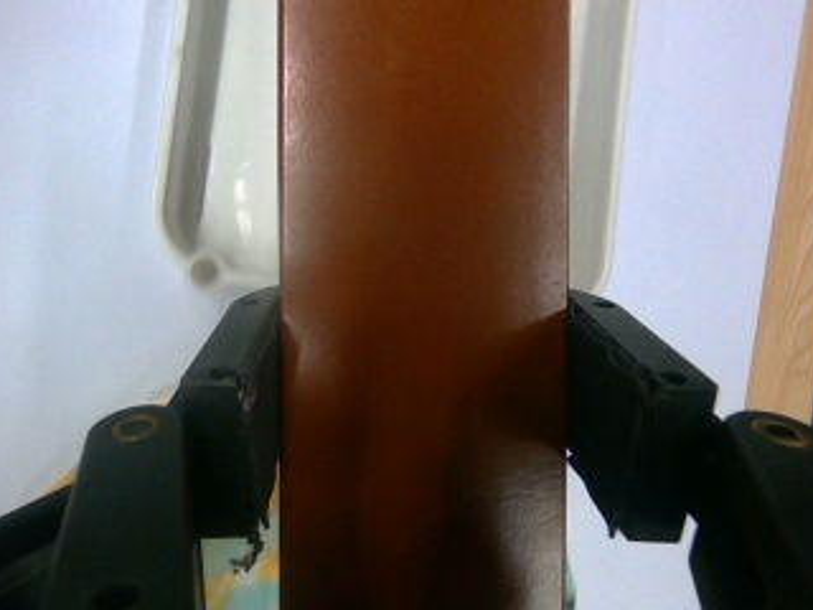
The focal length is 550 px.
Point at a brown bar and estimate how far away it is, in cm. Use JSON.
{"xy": [423, 156], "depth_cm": 8.7}
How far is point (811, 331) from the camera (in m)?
0.374
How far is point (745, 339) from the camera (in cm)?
33.6
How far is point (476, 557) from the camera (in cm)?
8.7
